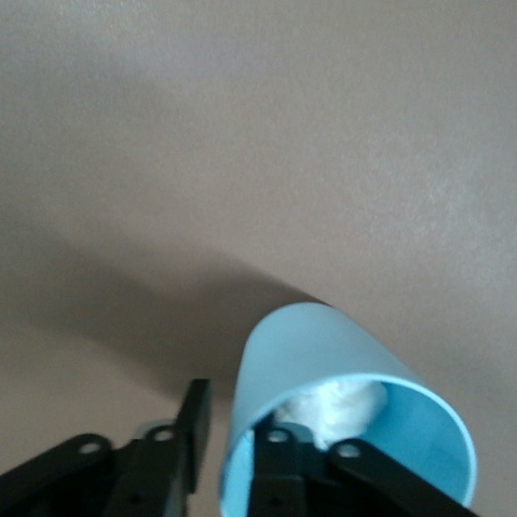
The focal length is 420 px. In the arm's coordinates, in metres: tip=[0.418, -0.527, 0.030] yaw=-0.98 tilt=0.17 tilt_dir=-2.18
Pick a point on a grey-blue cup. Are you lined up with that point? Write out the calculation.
Grey-blue cup: pixel (311, 347)
Going straight down, the gripper lands at: (231, 420)
Gap right in the picture ≈ 0.029 m
Gap up in the picture ≈ 0.037 m
Picture right, in the arm's axes = (cos(yaw), sin(yaw)) = (cos(-0.98), sin(-0.98)) = (0.557, -0.830)
Picture up, in the arm's axes = (-sin(yaw), cos(yaw)) = (0.830, 0.557)
Move = gap right × picture right + gap up × picture up = 0.029 × (0.557, -0.830) + 0.037 × (0.830, 0.557) = (0.047, -0.003) m
New position = tip + move = (0.418, -0.527) + (0.047, -0.003) = (0.465, -0.530) m
Distance to move = √(0.047² + (-0.003)²) = 0.047 m
Lined up (within 0.02 m)? 0.047 ≥ 0.02, so no
